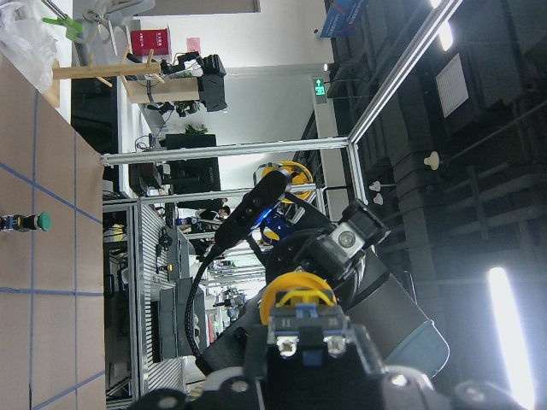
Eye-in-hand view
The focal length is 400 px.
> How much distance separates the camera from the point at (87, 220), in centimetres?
121.9 centimetres
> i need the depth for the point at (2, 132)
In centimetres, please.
78.5 centimetres
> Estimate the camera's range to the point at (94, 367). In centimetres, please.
116.4 centimetres
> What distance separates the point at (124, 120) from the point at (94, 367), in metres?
1.411 metres
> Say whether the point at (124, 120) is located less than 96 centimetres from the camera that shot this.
no
